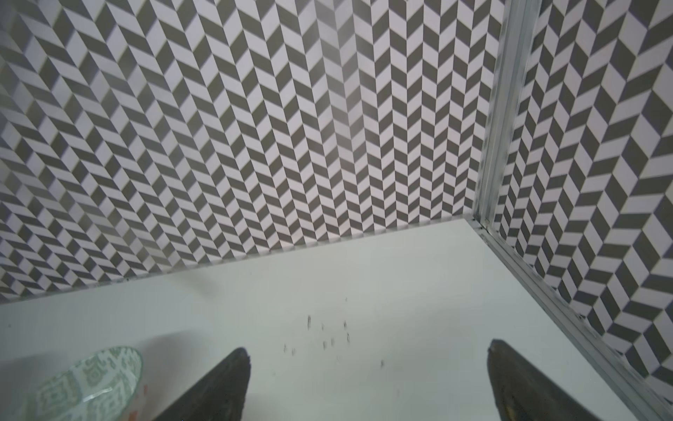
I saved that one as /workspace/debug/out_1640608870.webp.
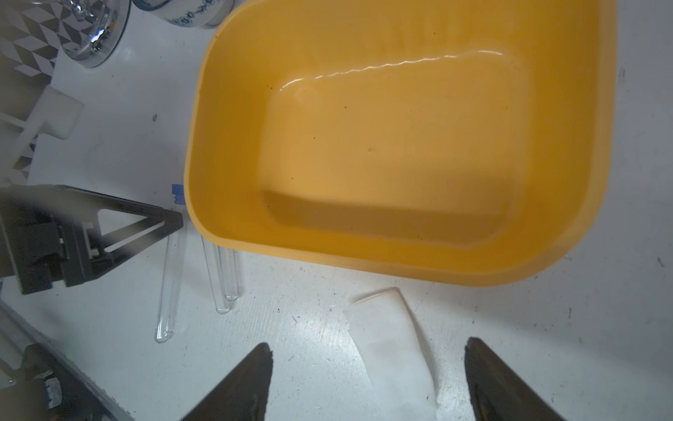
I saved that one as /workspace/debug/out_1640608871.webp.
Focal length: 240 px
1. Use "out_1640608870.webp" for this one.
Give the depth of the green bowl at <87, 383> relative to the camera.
That's 10.0 inches.
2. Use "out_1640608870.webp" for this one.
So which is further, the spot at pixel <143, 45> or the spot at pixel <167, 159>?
Probably the spot at pixel <167, 159>.
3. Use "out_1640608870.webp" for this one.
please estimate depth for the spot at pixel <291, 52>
I'd say 13.5 inches.
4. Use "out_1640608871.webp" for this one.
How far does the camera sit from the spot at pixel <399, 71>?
Approximately 7.3 inches.
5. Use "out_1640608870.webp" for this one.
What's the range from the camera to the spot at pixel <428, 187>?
The depth is 18.4 inches.
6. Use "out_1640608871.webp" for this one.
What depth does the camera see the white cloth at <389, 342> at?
That's 6.8 inches.
